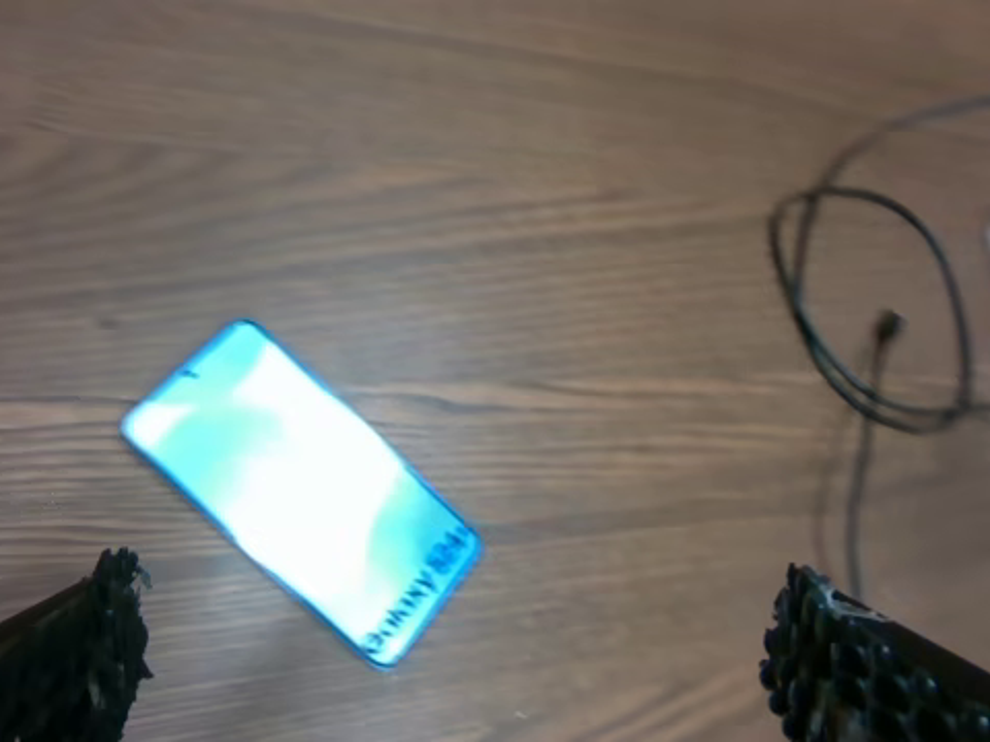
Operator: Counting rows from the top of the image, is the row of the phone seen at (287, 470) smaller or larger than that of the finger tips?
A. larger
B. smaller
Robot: B
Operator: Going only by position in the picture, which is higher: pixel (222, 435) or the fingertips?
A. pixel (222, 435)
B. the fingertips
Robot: A
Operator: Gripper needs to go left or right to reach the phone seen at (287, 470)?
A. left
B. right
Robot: A
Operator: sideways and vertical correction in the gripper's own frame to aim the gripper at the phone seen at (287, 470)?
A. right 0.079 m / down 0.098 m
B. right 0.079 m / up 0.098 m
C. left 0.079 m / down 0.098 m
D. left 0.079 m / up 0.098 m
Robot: C
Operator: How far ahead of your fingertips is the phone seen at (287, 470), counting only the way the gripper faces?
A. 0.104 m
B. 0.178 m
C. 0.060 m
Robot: B
